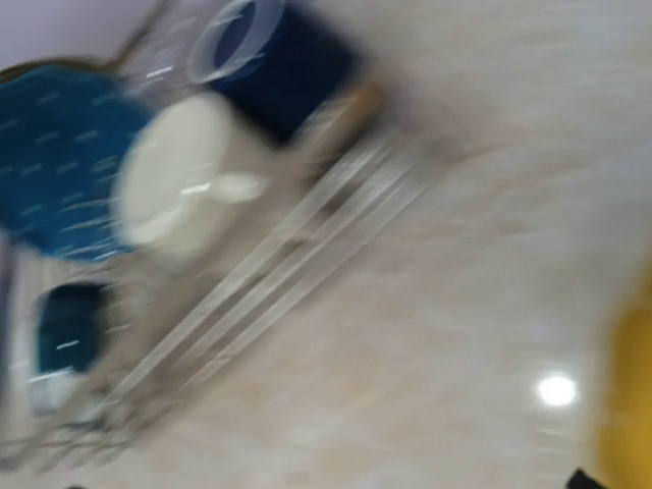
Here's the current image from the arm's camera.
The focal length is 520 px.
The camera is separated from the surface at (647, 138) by 232 mm.
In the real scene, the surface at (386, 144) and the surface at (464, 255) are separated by 105 mm, point to point.
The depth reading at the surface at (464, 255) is 280 mm.
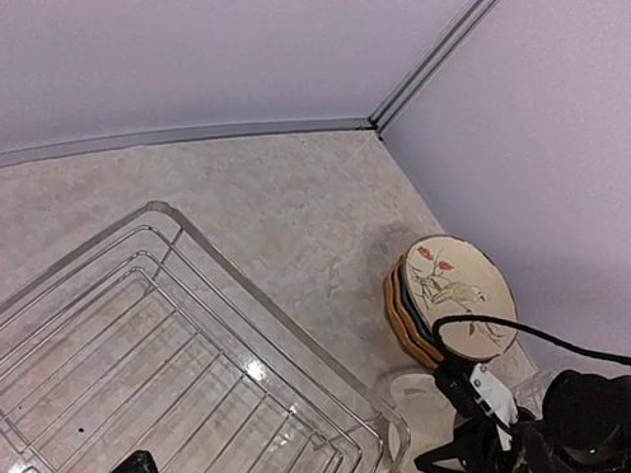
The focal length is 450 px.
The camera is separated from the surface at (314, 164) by 696 mm.
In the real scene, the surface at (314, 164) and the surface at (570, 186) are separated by 430 mm, point to point.
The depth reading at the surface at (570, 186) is 670 mm.
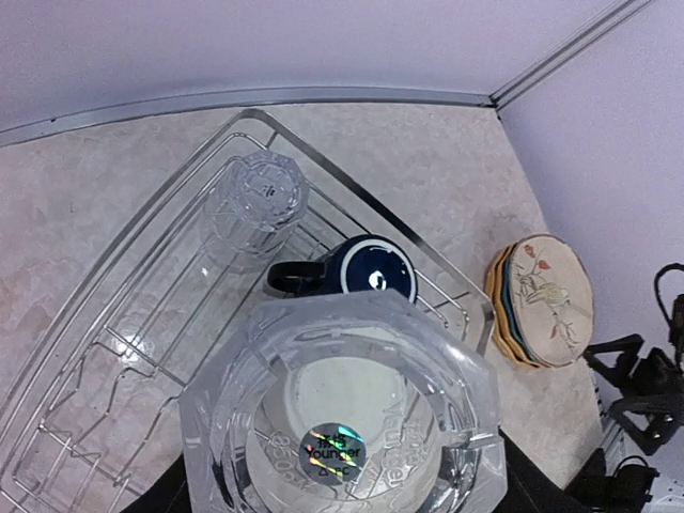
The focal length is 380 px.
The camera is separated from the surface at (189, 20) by 296 mm.
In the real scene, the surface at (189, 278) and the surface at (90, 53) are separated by 250 mm, point to point.
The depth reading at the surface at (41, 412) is 240 mm.
